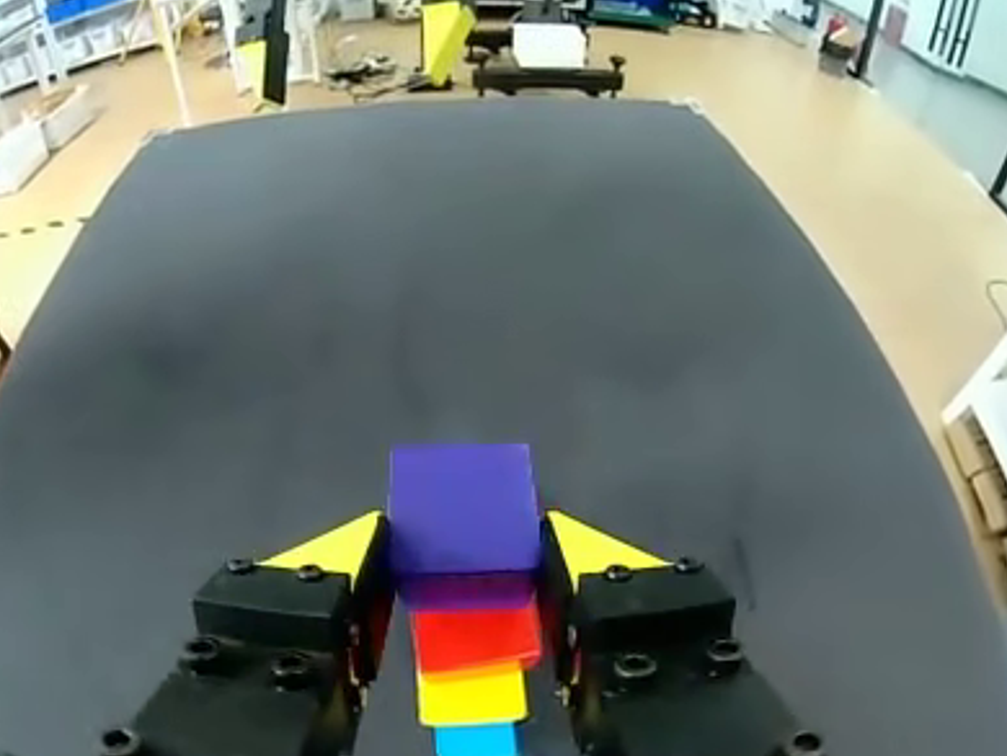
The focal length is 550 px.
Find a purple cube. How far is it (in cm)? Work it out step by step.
Location: (463, 514)
Endpoints: (388, 511), (535, 505)
Span in the image = sqrt((535 - 388)**2 + (511 - 505)**2) = 147 px
Physical span ~ 2.9 cm
Distance from the camera = focal length * physical span / span in the image = 550 * 2.9 / 147 = 10.9 cm
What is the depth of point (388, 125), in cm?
54.3
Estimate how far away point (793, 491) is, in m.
0.26
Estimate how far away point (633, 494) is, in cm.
26.9
